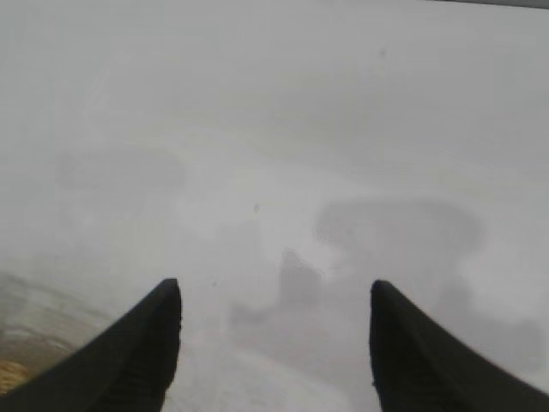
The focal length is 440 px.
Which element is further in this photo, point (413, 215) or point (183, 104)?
point (183, 104)

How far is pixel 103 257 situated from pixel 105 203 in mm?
39

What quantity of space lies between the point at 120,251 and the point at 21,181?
11.2 cm

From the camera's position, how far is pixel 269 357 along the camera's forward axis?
271mm

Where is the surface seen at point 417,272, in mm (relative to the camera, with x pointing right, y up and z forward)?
(82, -45, 259)

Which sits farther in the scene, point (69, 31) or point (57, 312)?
point (69, 31)

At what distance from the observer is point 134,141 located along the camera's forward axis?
0.332m

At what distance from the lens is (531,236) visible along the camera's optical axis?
24.8 centimetres

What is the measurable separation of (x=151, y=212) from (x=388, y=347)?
241 millimetres

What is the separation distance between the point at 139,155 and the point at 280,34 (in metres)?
0.136

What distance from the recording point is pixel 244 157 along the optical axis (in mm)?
306

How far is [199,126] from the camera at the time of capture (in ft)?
1.051

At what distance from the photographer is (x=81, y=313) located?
12.24 inches

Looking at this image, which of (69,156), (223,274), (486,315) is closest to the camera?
(486,315)

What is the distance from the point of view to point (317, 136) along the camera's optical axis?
29.5cm

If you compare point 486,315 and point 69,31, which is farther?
point 69,31

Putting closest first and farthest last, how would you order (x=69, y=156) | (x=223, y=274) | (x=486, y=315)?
(x=486, y=315) < (x=223, y=274) < (x=69, y=156)

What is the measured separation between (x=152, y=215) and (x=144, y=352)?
9.12 inches

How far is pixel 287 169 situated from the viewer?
29.5 centimetres

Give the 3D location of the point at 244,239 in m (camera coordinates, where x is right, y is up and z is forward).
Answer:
(-0.022, -0.028, 0.292)

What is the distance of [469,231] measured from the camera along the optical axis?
257 millimetres

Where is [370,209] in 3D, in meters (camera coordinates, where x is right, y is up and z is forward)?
(0.058, -0.008, 0.275)
